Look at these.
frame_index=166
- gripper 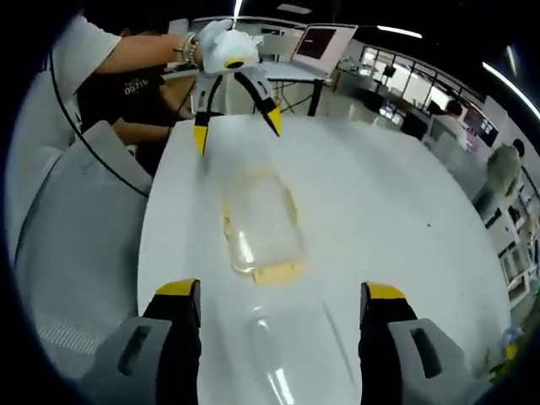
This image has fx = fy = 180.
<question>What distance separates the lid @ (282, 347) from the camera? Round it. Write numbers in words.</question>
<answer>Sixteen centimetres</answer>
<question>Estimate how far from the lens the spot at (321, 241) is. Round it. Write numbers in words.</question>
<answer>Twenty-six centimetres</answer>
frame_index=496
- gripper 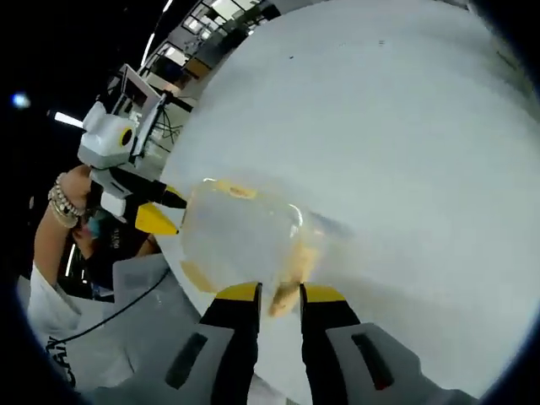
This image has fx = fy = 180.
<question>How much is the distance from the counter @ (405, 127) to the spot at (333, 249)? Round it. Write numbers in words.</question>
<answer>Sixteen centimetres</answer>
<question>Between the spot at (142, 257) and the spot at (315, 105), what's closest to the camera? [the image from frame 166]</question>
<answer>The spot at (142, 257)</answer>
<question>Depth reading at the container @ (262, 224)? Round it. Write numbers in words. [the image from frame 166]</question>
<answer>Twenty-seven centimetres</answer>
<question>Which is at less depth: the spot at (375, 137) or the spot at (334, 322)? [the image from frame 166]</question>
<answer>The spot at (334, 322)</answer>
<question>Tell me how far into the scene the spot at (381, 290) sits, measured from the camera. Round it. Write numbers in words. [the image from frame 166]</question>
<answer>Eight centimetres</answer>
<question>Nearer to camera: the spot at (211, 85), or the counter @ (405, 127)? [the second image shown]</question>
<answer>The counter @ (405, 127)</answer>
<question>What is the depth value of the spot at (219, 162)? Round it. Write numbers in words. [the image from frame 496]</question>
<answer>Thirty-four centimetres</answer>
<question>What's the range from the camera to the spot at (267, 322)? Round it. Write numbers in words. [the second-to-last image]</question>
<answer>Eighteen centimetres</answer>
